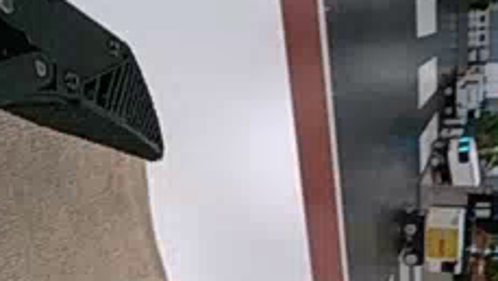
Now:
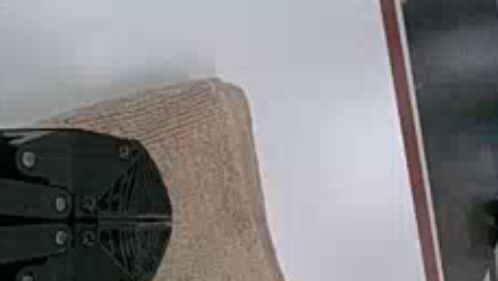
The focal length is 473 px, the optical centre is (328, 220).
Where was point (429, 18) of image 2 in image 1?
[351, 29]
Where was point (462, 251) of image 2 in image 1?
[368, 257]
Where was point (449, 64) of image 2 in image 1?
[367, 76]
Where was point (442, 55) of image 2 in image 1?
[362, 66]
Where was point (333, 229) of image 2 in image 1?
[216, 211]
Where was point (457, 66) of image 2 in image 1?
[375, 79]
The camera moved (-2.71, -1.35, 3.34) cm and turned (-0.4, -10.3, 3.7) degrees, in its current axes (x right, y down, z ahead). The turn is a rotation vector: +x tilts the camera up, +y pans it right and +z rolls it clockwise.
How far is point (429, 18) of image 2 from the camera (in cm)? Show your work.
In image 1: (351, 29)
Lens distortion: small
Without the rotation = (351, 29) rotated by (0.4, 10.3, -3.7) degrees = (425, 17)
Disparity in x = 425 - 429 = -4 px, too small to triangulate
Depth by eye ≈ 331.1 cm
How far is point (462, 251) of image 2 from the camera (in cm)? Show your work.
In image 1: (368, 257)
Lens distortion: small
Without the rotation = (368, 257) rotated by (0.4, 10.3, -3.7) degrees = (458, 249)
Disparity in x = 458 - 462 = -4 px, too small to triangulate
Depth by eye ≈ 396.2 cm
